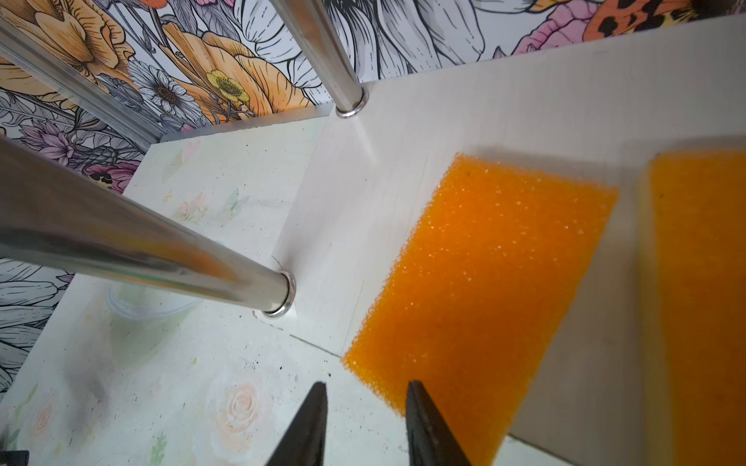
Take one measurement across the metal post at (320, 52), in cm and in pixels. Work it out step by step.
Physical size ~ 2.5 cm
Edge pixels: (308, 60), (340, 41)
Size in the image = sqrt((340 - 308)**2 + (60 - 41)**2) = 37 px
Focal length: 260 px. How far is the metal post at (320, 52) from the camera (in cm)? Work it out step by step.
Depth = focal length * physical size / size in the image = 260 * 2.5 / 37 = 17.6 cm
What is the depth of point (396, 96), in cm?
20.5
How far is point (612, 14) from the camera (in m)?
0.210
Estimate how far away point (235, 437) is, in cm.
23.2
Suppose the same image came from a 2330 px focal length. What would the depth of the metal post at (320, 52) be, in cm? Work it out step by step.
Depth = focal length * physical size / size in the image = 2330 * 2.5 / 37 = 157.4 cm
